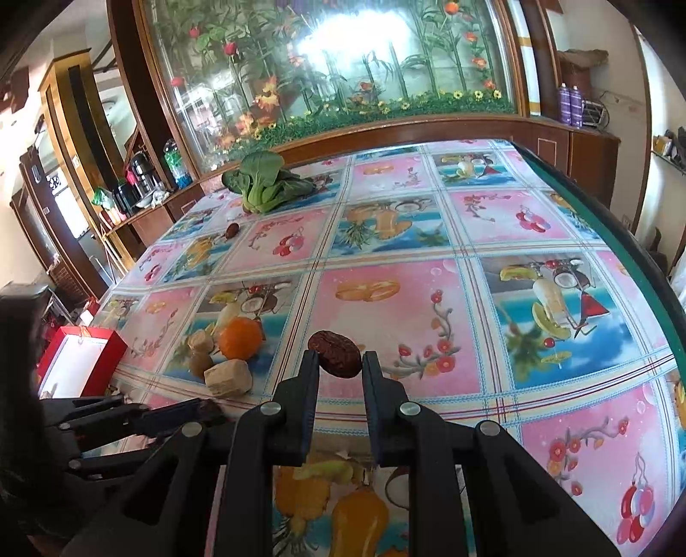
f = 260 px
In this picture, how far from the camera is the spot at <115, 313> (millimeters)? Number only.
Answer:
323
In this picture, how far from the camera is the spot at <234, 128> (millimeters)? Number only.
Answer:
1117
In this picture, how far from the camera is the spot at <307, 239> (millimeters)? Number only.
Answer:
310
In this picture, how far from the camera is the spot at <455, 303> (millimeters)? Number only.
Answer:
185
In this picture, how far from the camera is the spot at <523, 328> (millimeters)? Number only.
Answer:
150
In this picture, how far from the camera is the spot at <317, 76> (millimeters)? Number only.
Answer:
943
